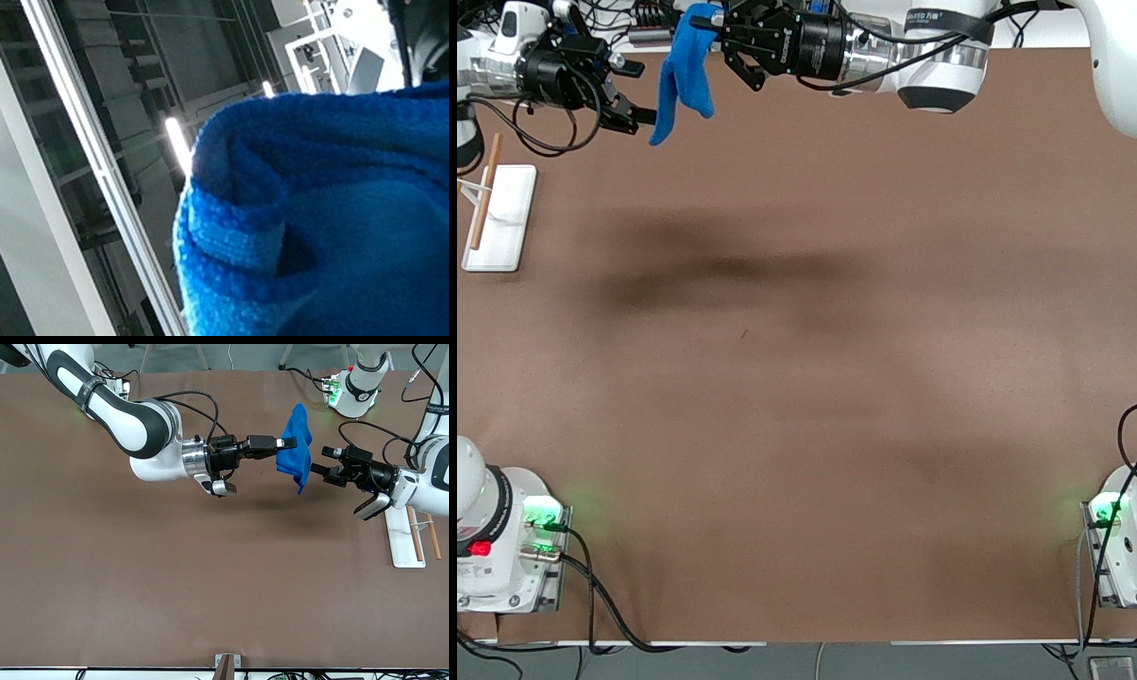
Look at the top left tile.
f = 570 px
(1) Work out how far the spot at (316, 198) is from the camera's viewpoint.
Solution: Roughly 135 millimeters from the viewpoint.
(2) Is the spot at (286, 204) less than 180 millimeters from the camera?
Solution: yes
(3) Compute the norm of the vector from the spot at (405, 21) to the spot at (179, 319).
Solution: I get 1210 millimeters.
(4) Which one is more in the foreground, the spot at (179, 319) or the spot at (407, 162)?
Solution: The spot at (407, 162) is in front.
